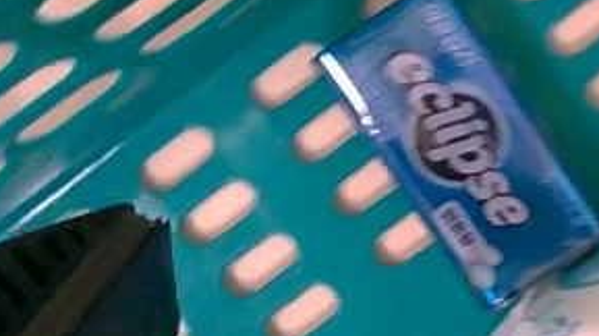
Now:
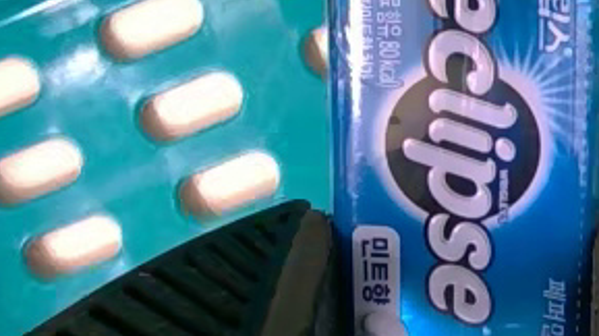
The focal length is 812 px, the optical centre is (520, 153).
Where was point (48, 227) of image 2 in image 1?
hidden
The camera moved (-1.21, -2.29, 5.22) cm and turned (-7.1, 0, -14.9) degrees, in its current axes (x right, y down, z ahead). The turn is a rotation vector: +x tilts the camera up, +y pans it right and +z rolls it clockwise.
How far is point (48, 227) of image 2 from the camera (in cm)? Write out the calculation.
Same point in image 1: hidden, so can't triangulate
Estimated depth ~ 17.2 cm
